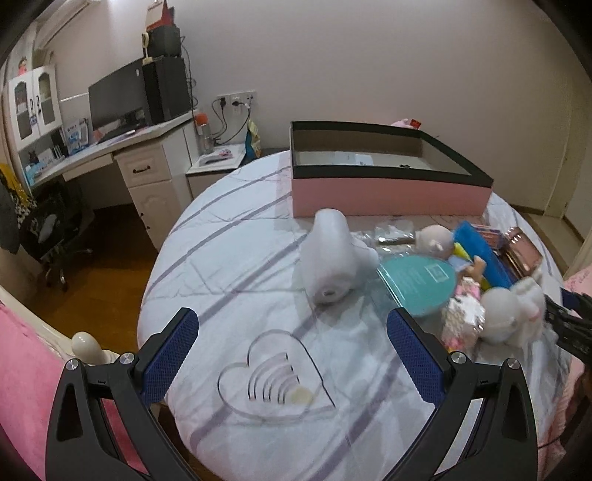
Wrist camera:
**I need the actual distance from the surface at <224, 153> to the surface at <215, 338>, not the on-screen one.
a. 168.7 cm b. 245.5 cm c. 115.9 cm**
c. 115.9 cm

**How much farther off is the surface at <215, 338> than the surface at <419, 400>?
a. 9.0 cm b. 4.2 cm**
b. 4.2 cm

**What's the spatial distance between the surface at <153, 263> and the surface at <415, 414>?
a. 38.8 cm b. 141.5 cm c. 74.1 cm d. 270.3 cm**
b. 141.5 cm

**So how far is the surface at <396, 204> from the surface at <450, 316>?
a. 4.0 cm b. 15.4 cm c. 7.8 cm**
b. 15.4 cm

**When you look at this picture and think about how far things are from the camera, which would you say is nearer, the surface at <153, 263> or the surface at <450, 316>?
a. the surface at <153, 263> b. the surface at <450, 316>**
b. the surface at <450, 316>

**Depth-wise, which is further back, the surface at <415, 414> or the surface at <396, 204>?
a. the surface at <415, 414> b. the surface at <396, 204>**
b. the surface at <396, 204>

